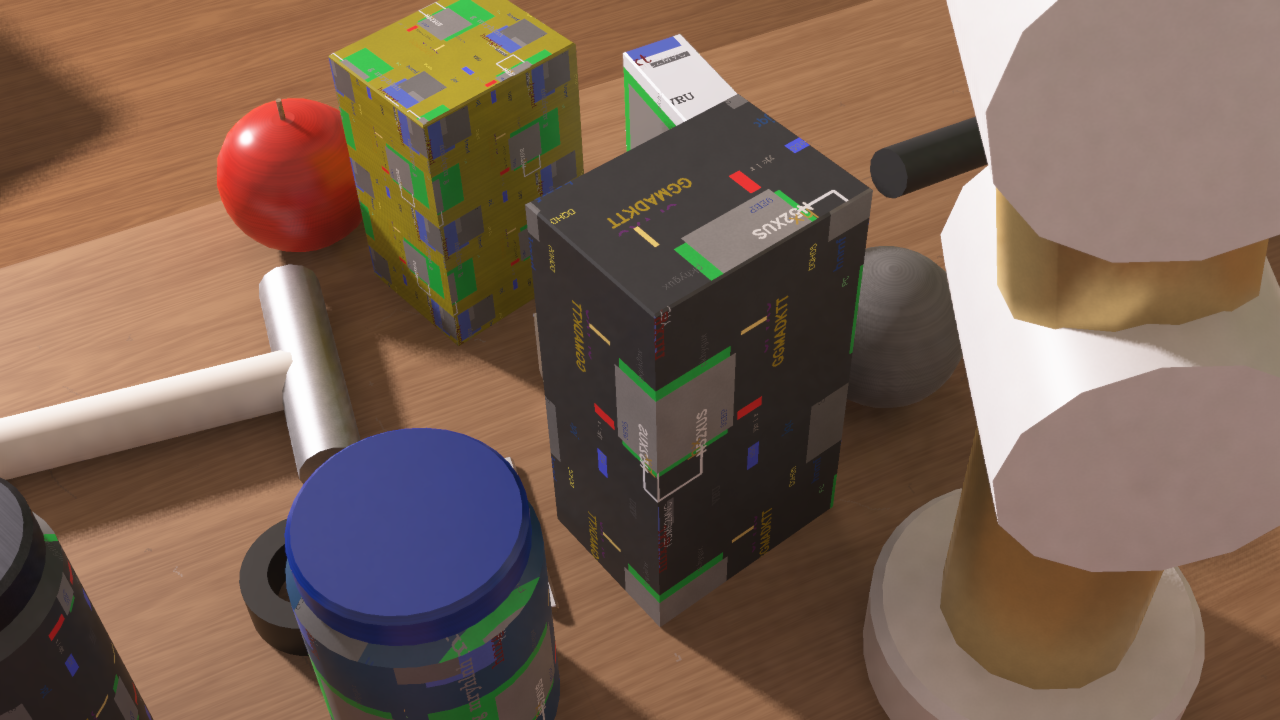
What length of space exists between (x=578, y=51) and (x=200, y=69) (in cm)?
53.6

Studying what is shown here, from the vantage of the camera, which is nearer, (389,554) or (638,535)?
(389,554)

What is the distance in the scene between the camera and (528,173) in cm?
61.6

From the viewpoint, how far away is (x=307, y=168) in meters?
0.646

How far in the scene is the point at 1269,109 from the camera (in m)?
0.294

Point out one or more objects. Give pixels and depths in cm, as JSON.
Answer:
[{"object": "ball", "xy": [902, 330], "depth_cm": 57.2}, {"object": "hammer", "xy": [209, 395], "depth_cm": 60.1}]

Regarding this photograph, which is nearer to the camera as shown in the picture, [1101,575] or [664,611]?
[1101,575]

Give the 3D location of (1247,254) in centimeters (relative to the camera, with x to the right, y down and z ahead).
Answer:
(14.6, -2.5, 35.4)

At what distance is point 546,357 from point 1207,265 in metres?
0.233

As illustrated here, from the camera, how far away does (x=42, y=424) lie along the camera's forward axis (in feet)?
1.934

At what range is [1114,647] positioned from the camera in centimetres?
47.8

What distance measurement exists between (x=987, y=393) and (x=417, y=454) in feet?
0.589

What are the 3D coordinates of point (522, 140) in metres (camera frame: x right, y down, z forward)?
(-0.048, -0.090, 0.602)

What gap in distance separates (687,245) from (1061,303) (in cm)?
12.3

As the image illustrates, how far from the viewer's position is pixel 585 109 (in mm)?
761

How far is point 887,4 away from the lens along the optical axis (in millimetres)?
819

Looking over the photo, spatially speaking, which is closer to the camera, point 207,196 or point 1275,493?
point 1275,493

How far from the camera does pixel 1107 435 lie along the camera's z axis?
369 mm
